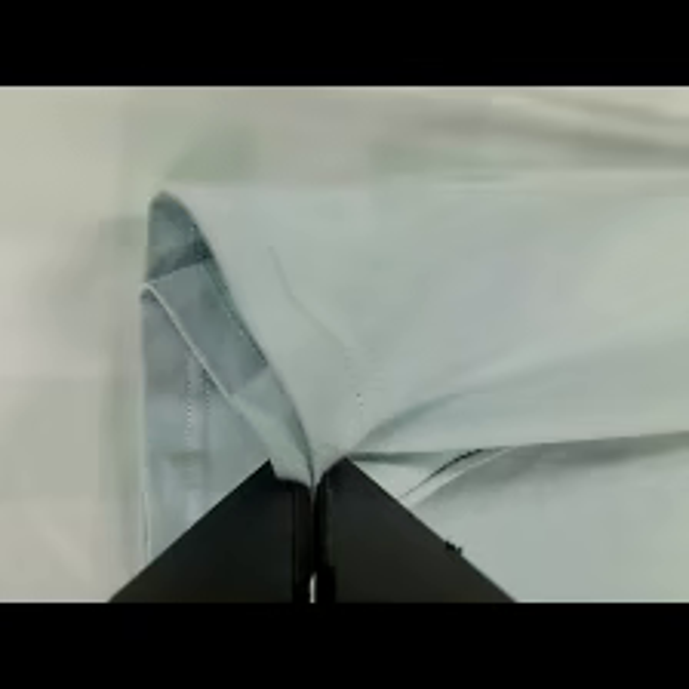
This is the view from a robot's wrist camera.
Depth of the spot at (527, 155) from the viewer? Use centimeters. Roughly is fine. 26 centimeters.
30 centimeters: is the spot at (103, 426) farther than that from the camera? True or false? False
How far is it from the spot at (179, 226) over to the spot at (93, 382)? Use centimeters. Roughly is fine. I'd say 5 centimeters.
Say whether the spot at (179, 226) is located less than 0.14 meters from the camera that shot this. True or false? False
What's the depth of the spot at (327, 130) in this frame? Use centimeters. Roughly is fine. The camera is 23 centimeters from the spot at (327, 130).
